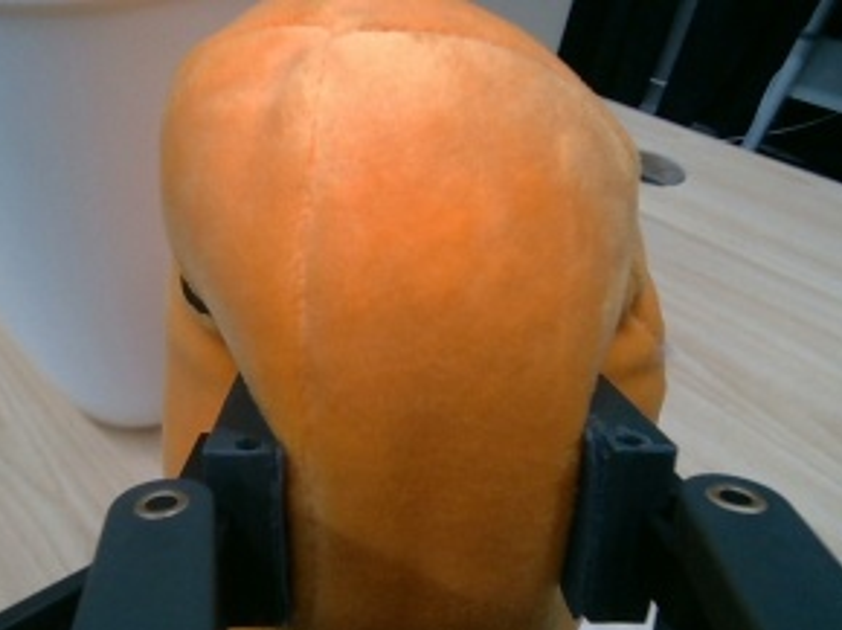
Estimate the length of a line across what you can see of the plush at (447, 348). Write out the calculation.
True size ≈ 7.6 cm
Endpoints: (169, 348), (660, 348)
Size in the image = 660 − 169 = 491 px
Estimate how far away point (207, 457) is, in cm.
7.1
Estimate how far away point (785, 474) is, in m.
0.239
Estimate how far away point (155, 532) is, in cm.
6.3
